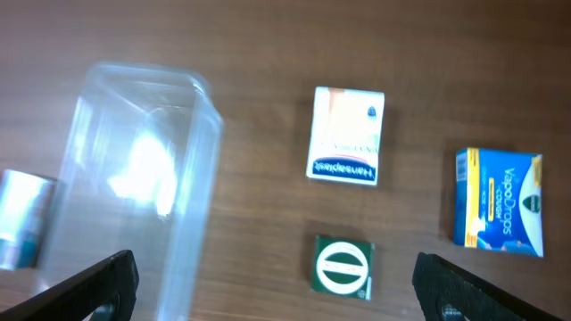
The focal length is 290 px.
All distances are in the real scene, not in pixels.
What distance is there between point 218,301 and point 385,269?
0.683 ft

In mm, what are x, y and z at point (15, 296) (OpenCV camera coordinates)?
(-347, 178, 373)

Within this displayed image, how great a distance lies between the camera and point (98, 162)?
0.397 metres

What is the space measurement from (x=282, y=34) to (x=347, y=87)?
12.2 cm

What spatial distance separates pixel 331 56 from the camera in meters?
0.400

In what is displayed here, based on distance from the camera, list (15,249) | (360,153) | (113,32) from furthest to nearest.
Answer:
(113,32)
(15,249)
(360,153)

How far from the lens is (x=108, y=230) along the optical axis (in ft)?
1.245

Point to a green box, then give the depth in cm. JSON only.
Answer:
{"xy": [343, 266], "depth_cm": 32.6}

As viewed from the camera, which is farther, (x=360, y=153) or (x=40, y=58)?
(x=40, y=58)

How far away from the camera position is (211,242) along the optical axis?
1.205 ft

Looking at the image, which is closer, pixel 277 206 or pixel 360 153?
pixel 360 153

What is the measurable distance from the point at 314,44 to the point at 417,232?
0.283 m

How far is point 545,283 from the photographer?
1.088 ft

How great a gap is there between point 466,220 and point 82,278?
0.360 metres

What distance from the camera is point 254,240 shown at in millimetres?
364

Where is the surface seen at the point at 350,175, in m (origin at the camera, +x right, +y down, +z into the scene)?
(0.077, 0.018, 0.331)

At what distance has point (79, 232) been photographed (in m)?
0.382

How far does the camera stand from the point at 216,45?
41.5 cm

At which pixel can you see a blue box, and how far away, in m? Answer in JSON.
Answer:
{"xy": [498, 204], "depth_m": 0.319}
